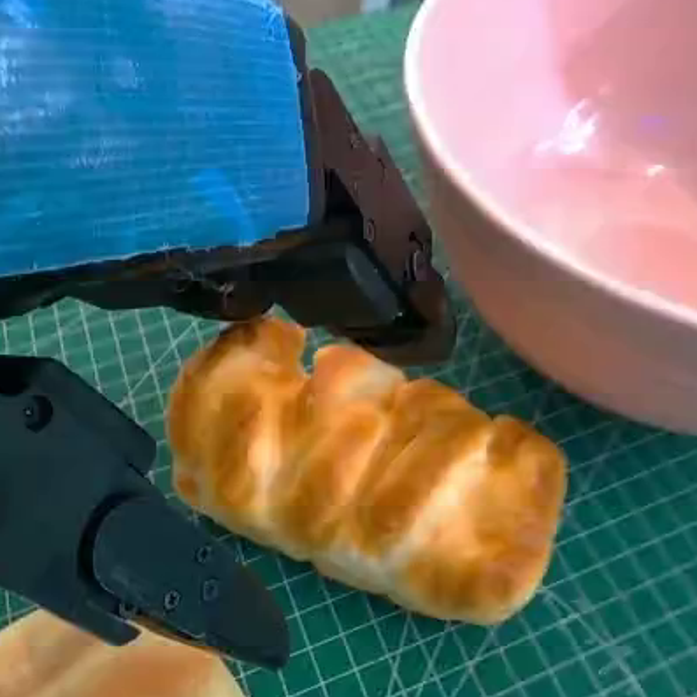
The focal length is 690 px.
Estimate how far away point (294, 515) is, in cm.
18.0
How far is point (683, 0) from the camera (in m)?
0.252
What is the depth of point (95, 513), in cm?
8.9
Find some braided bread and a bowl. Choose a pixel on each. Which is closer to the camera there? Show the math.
Braided bread: pixel (369, 469), depth: about 17.9 cm
Bowl: pixel (668, 164), depth: about 27.5 cm
Compare the depths: 17.9 < 27.5
Answer: braided bread
